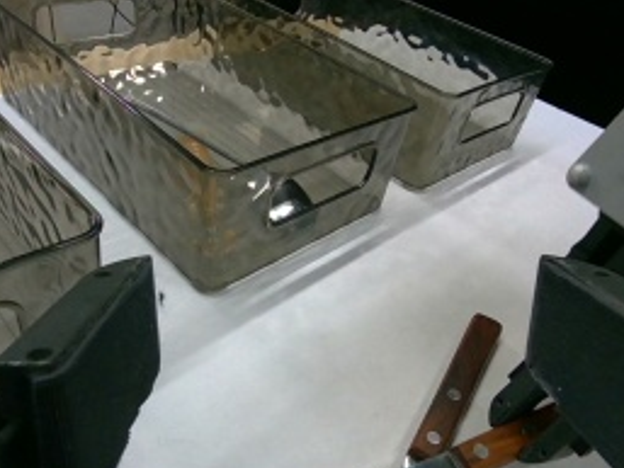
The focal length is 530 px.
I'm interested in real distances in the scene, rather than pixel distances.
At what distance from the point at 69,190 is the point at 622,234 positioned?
0.211m

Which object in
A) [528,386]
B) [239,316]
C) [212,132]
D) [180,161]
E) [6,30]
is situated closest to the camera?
[528,386]

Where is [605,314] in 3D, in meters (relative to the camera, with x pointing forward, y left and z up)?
(0.081, -0.045, -0.012)

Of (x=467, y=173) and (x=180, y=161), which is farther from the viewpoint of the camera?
(x=467, y=173)

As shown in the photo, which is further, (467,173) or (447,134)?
(467,173)

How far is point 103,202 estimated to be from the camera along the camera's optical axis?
31.3 centimetres

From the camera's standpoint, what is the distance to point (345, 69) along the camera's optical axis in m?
0.344

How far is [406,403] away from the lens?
241 mm

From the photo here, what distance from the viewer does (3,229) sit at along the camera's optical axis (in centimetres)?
27.9

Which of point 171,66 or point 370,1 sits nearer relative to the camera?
point 171,66

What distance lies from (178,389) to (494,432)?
0.135 meters

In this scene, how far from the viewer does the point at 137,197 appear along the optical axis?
0.926 ft

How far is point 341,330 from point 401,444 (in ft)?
0.214

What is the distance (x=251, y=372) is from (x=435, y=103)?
0.694 feet

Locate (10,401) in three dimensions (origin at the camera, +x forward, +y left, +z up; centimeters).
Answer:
(6.1, 3.6, -2.0)

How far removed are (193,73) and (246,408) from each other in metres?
0.332

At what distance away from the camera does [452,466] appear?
203mm

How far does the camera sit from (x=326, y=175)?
1.241 feet

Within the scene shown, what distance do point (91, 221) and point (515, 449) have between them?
19.1cm

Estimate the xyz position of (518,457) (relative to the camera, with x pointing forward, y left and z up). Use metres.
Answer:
(0.215, -0.085, -0.092)

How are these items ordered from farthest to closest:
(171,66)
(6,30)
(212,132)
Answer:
(171,66)
(212,132)
(6,30)

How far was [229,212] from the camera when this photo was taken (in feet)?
0.797

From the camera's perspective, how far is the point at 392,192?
1.249ft
